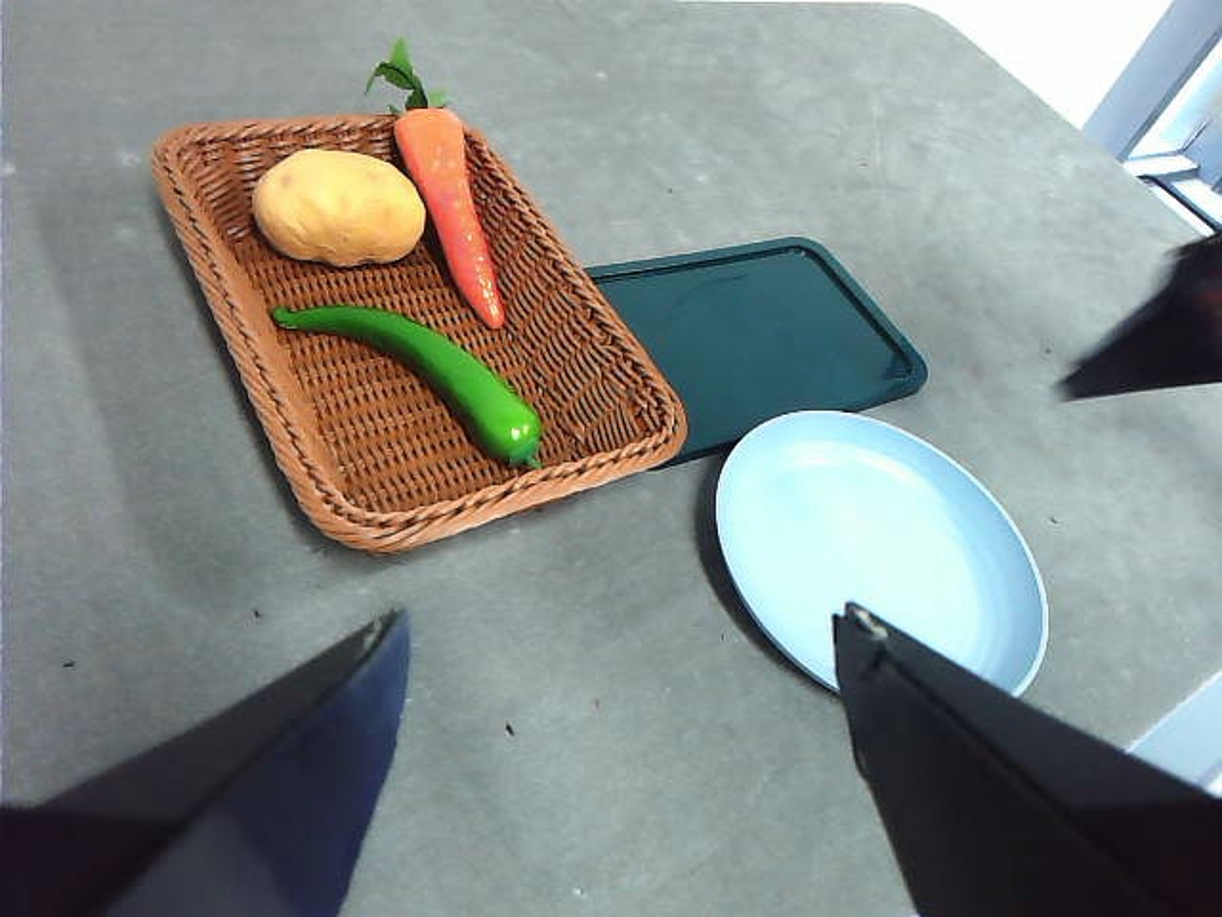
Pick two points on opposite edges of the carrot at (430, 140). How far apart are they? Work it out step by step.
Actual size ~ 15.0 cm
Opposite edges: (390, 53), (498, 290)
Size in pixels = sqrt((498 - 390)**2 + (290 - 53)**2) = 260 px
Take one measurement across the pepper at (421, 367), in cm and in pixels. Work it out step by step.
Actual size ~ 14.1 cm
Opposite edges: (321, 306), (539, 440)
Size in pixels = sqrt((539 - 321)**2 + (440 - 306)**2) = 256 px
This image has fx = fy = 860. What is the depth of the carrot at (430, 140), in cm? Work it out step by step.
Depth = focal length * actual size / size in pixels = 860 * 15.0 / 260 = 49.6 cm
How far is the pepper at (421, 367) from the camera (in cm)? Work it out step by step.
Depth = focal length * actual size / size in pixels = 860 * 14.1 / 256 = 47.4 cm
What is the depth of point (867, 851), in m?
0.395
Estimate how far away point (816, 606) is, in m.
0.470
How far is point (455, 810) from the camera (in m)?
0.355
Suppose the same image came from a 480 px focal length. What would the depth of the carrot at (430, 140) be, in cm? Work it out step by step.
Depth = focal length * actual size / size in pixels = 480 * 15.0 / 260 = 27.7 cm
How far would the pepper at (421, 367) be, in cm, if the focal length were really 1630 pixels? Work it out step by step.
Depth = focal length * actual size / size in pixels = 1630 * 14.1 / 256 = 89.8 cm
